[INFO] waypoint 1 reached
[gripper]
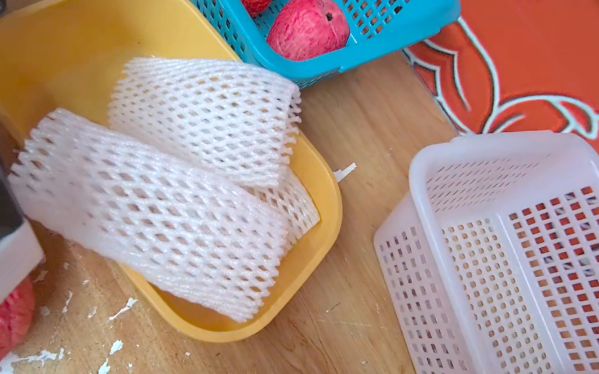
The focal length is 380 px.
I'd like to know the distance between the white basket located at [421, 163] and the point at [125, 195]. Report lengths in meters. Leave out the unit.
0.208
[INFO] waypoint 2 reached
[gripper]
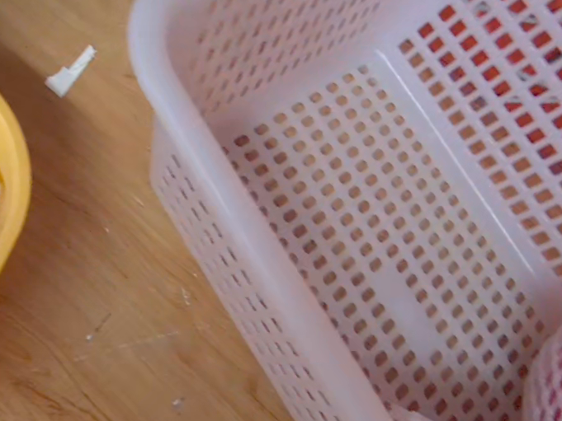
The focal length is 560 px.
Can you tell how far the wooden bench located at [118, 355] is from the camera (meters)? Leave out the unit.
0.249
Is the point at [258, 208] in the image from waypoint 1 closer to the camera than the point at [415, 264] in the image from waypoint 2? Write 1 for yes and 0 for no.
1
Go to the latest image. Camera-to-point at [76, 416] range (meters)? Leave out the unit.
0.230
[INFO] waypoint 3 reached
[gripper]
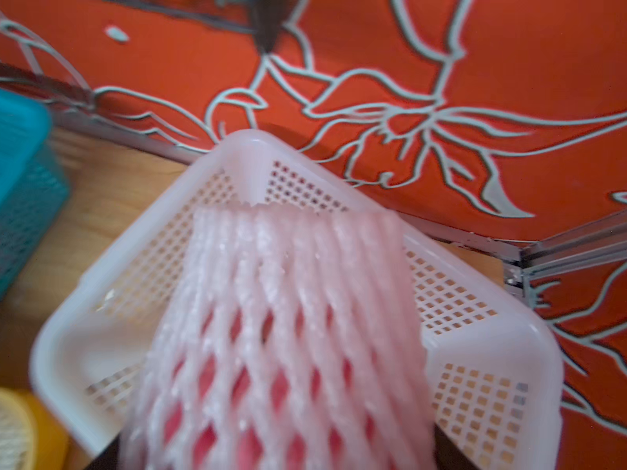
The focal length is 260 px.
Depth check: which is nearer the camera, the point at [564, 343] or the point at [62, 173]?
point at [62, 173]
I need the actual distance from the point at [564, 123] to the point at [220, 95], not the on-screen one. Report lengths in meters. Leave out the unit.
0.326
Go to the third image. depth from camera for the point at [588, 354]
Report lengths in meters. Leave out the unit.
0.355
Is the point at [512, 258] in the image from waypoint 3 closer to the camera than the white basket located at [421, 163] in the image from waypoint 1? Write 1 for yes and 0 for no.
0
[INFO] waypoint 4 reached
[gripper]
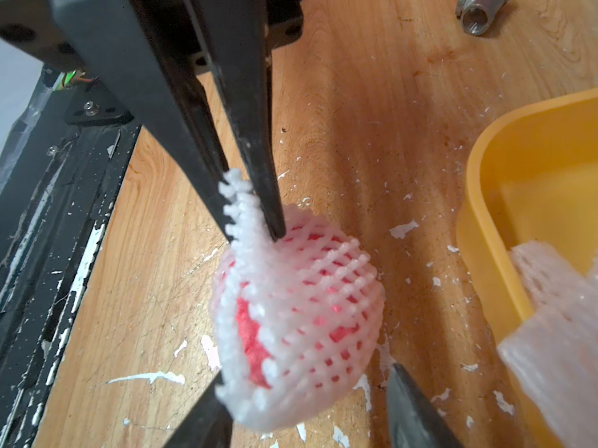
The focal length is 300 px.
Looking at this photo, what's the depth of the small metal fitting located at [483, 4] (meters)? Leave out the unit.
0.261
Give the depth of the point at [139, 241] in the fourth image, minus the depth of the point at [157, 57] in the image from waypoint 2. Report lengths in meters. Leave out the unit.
0.082
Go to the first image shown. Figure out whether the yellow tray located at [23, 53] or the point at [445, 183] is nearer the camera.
yellow tray located at [23, 53]
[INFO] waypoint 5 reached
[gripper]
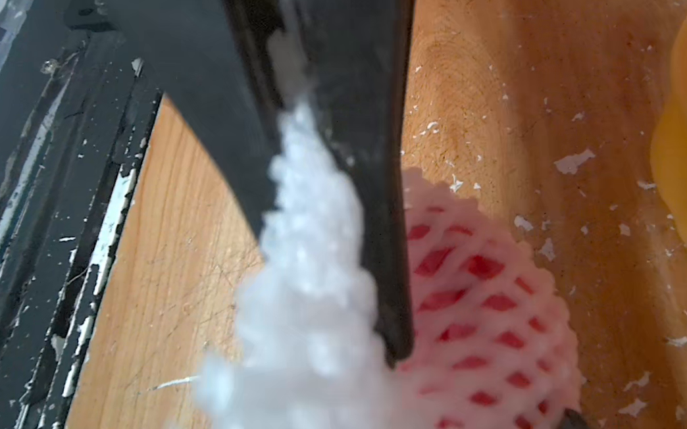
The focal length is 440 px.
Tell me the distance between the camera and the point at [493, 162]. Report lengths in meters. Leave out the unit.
0.241
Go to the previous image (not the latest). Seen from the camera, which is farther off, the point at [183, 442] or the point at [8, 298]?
point at [8, 298]
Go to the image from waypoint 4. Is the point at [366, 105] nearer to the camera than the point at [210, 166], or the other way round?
point at [210, 166]
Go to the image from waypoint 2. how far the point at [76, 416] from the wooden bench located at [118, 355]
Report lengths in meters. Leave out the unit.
0.033
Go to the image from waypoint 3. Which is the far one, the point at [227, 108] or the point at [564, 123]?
point at [227, 108]
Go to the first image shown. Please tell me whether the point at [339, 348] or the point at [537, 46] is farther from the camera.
point at [537, 46]
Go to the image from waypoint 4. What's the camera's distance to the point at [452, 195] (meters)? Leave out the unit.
0.225
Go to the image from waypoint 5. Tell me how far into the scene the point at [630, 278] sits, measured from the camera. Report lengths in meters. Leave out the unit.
0.196
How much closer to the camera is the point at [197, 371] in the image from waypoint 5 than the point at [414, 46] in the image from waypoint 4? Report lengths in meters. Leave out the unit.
0.055
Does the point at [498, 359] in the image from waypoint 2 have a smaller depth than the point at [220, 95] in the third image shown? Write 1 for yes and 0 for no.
0
